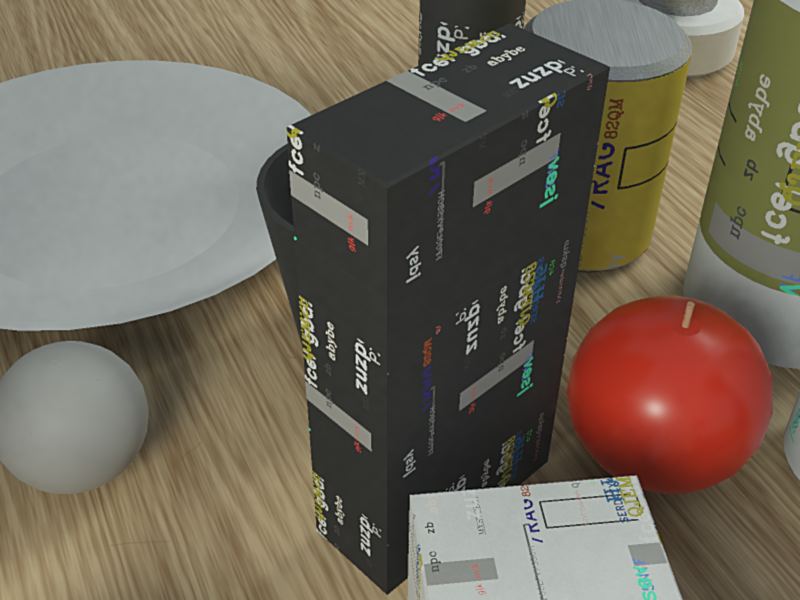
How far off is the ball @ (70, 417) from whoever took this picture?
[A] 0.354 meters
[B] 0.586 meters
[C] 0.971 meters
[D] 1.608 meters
A

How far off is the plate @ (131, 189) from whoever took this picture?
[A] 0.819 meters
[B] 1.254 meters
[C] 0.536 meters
C

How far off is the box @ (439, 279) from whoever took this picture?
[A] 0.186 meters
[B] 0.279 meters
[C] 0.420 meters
B

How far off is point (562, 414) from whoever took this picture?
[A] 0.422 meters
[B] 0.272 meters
A

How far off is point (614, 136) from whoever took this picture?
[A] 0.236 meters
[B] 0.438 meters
B

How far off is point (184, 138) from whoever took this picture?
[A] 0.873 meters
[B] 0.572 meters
B

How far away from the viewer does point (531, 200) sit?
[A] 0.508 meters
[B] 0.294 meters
B

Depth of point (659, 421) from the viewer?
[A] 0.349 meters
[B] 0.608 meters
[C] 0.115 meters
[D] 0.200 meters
A

